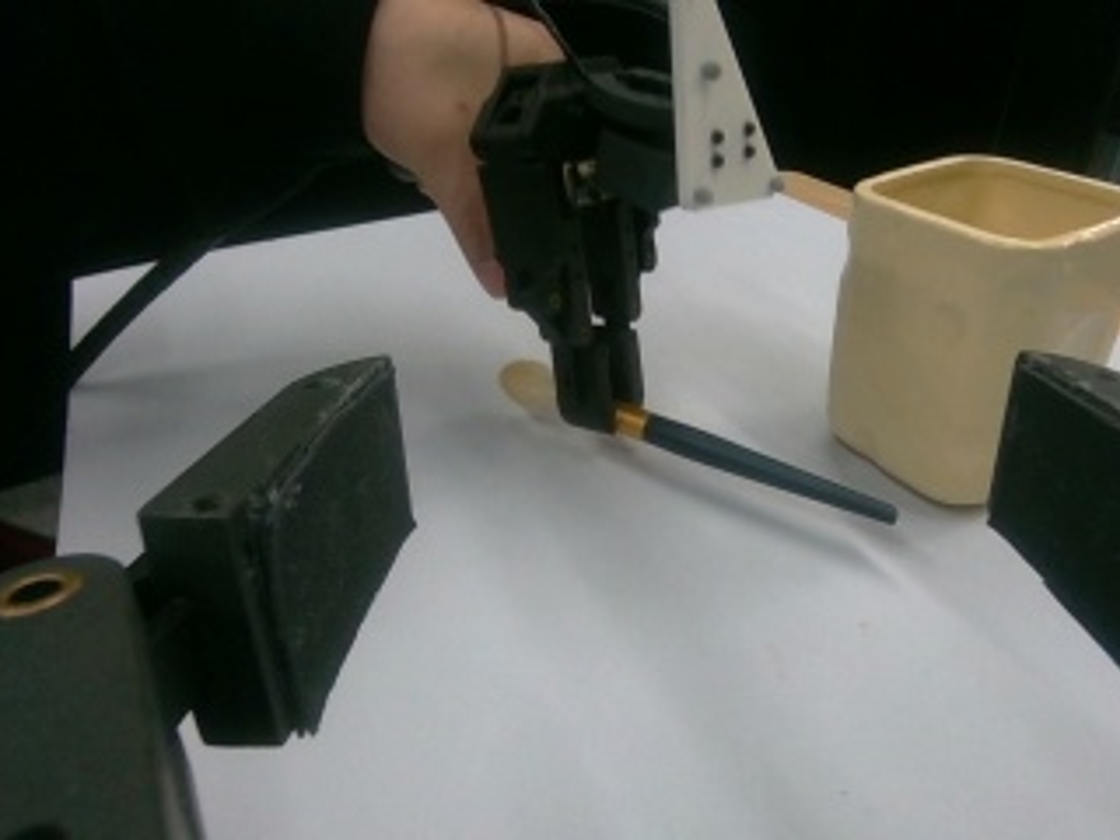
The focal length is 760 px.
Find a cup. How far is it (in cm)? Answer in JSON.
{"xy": [985, 316], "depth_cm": 24.4}
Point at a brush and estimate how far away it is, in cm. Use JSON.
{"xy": [747, 460], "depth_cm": 29.2}
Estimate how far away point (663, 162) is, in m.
0.234
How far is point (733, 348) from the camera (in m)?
0.410
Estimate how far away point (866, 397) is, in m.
0.301
